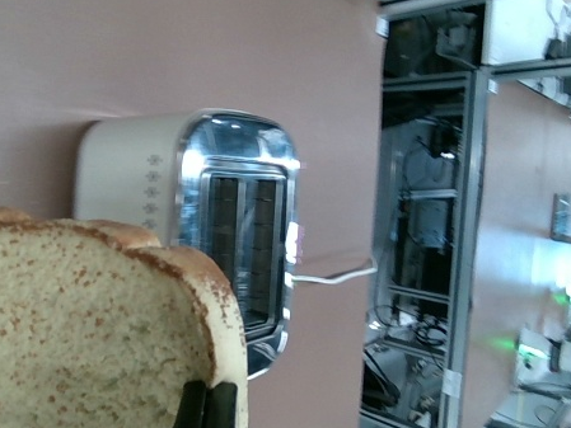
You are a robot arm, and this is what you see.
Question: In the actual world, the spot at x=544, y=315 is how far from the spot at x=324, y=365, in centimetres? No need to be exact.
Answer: 187 cm

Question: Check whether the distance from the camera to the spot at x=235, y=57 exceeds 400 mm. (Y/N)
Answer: Y

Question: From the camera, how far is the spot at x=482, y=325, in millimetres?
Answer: 1639 mm

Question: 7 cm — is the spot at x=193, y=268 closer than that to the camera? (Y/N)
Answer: N

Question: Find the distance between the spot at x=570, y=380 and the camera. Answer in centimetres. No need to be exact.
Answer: 196 cm

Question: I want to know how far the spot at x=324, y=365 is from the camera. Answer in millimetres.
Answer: 892 mm

